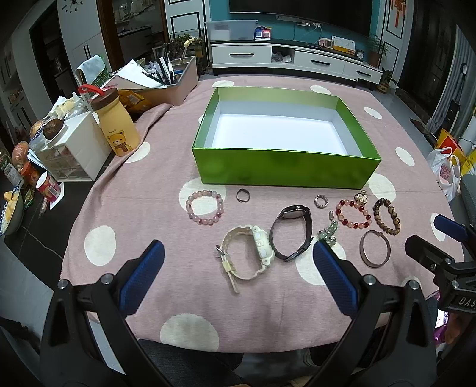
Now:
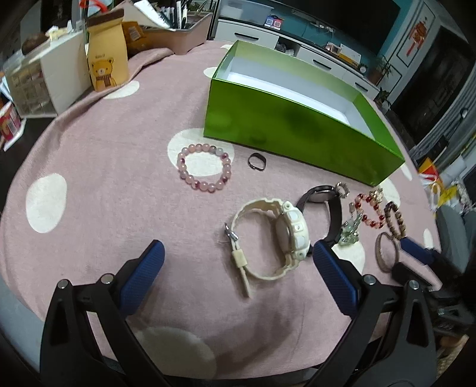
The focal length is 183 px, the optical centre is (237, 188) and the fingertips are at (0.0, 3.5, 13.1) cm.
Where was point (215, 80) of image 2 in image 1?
[195, 149]
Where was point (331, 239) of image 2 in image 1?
[302, 247]
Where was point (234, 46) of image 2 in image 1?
[215, 93]
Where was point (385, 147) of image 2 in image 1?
[360, 157]
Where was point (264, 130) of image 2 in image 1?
[249, 169]
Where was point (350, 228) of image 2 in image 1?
[324, 235]
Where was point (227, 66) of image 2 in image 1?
[210, 122]
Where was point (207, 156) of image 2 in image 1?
[207, 198]
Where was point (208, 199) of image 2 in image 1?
[209, 230]
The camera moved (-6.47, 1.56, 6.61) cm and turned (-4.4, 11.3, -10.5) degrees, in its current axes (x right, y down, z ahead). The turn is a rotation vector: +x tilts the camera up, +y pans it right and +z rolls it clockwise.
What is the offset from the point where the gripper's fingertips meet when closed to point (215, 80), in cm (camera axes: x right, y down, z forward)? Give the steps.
Same point in image 1: (195, 149)
Lens distortion: noticeable, but triangulation still works here
Corrected for the turn = (195, 149) rotated by (4.4, -11.3, 10.5) degrees = (164, 120)
Parallax in x = 164 - 215 = -51 px
Pixels from centre = 164 - 237 = -73 px
Depth = (focal length × move right - pixels from centre × move ahead) / parallax = (183 × (-6.47) - (-73) × 6.61) / (-51) = (-1184.01 - (-482.53)) / (-51) = -701.48 / (-51) = 13.8 cm
Right of the camera ≈ -1.9 cm
Down from the camera ≈ -9.4 cm
From the fingertips = (right, down, depth) - fingertips = (-1.9, -9.4, 13.8) - (0.0, 3.5, 13.1) = (-1.9, -12.9, 0.7) cm
Between the fingers? no
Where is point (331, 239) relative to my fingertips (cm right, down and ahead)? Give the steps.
Same point in image 1: (302, 247)
Lens distortion: too large to triangulate
Estimated depth ≈ 15.3 cm
Right of the camera ≈ 8.9 cm
Down from the camera ≈ 4.8 cm
From the fingertips = (right, down, depth) - fingertips = (8.9, 4.8, 15.3) - (0.0, 3.5, 13.1) = (8.9, 1.3, 2.2) cm
Between the fingers? no
